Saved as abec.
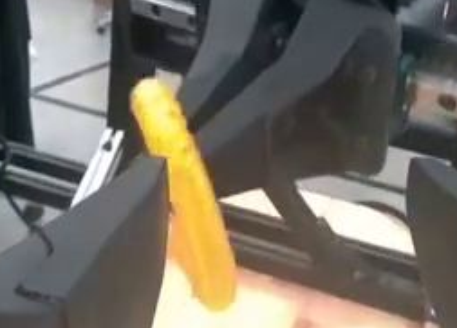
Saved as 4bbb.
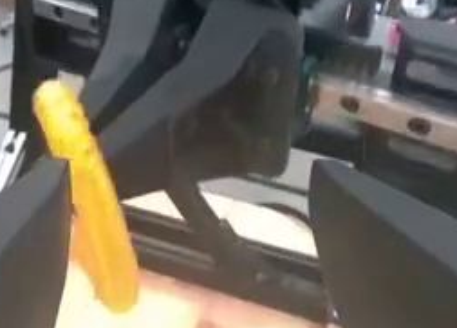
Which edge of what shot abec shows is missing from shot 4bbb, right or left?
left

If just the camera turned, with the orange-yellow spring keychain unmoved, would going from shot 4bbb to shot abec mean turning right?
no

